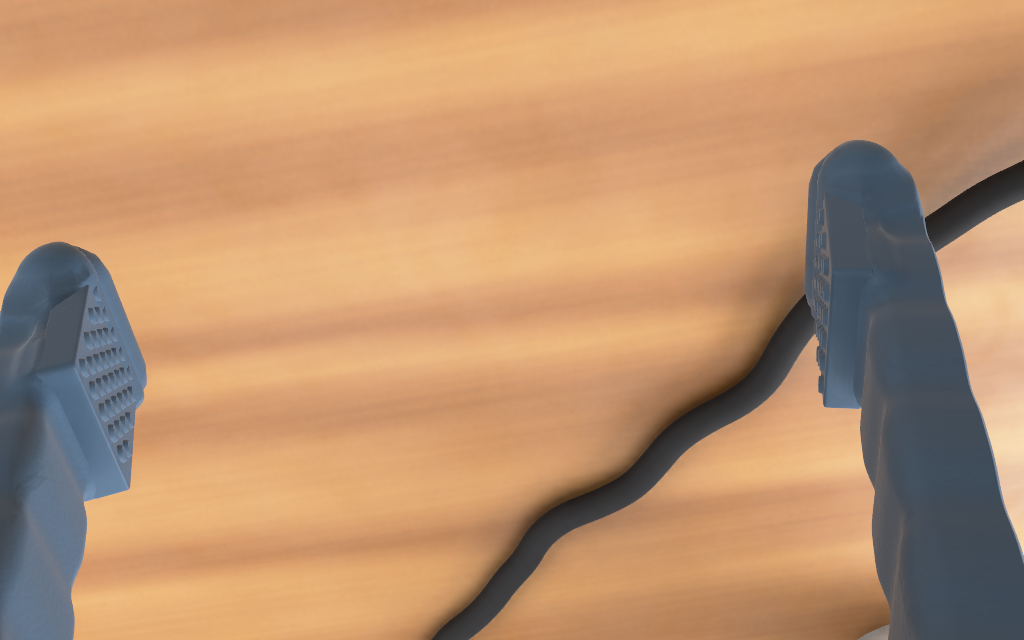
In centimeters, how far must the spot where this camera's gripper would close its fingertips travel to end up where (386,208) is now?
10.3

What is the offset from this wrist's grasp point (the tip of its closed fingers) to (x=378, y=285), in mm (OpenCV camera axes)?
(-31, -1, 109)

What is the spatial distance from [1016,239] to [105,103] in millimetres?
266

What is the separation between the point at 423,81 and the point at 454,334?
81 millimetres

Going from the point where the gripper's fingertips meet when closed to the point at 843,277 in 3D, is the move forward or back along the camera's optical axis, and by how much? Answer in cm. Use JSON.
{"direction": "back", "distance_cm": 4.1}

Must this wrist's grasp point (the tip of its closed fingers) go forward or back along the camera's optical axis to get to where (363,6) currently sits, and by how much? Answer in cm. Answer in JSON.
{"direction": "forward", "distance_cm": 6.7}

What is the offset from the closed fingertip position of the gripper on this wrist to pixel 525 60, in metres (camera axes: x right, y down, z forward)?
(0.013, -0.059, 0.076)

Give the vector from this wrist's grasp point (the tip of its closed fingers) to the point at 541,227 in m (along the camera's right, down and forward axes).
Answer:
(0.018, -0.017, 0.101)

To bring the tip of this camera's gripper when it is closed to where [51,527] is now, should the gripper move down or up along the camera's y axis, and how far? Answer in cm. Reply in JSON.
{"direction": "down", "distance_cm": 3.7}

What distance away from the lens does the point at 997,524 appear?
93 mm

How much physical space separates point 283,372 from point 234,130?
81mm

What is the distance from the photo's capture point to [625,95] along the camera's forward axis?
0.846 feet

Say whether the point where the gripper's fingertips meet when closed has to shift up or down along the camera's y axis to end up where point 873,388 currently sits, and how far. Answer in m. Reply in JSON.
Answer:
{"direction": "down", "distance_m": 0.019}

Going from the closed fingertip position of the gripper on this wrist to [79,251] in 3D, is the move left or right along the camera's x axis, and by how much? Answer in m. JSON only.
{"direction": "left", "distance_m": 0.066}

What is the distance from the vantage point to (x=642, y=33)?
24.9 cm

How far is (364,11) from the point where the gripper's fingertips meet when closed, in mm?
101

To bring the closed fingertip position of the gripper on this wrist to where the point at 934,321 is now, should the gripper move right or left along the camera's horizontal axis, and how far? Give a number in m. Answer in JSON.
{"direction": "right", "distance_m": 0.064}

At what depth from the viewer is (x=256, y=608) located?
14.00 inches

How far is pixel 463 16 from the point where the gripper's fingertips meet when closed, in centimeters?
9.8

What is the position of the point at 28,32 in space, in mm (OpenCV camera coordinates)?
(-125, -74, 243)
